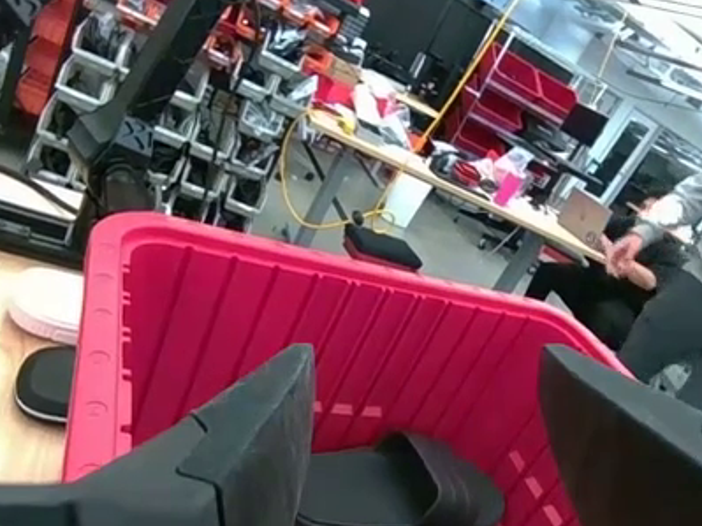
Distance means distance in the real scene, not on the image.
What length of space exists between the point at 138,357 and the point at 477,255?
3414 millimetres

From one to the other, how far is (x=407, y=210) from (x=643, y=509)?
336.0cm

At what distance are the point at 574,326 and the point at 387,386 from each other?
0.19 meters

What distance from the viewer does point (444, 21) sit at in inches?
179.49

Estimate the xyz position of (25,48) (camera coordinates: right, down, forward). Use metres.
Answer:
(-1.269, -0.838, 2.241)

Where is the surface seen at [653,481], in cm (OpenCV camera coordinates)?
(3.7, 2.7, 6.7)

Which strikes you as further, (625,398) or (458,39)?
(458,39)

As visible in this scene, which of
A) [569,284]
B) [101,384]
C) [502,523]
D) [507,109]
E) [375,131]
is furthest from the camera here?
[507,109]

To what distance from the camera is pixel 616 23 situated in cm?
489.5

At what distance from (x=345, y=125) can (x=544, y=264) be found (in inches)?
54.63

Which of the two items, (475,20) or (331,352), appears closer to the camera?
(331,352)

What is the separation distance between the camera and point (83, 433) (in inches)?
8.69

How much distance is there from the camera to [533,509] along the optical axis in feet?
1.75

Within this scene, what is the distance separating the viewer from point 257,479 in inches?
2.73

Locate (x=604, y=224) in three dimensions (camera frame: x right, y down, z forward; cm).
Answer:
(125.4, -19.1, 275.0)

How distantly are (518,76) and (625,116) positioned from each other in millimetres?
1278

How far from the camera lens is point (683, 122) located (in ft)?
16.16

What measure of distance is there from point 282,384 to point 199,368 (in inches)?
15.15

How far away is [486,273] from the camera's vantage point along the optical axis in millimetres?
3472

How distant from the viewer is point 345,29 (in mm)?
2182

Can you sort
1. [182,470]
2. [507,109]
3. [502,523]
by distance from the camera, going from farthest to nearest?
[507,109] > [502,523] > [182,470]

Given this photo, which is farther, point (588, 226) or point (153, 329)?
point (588, 226)

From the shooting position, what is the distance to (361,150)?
7.556 ft
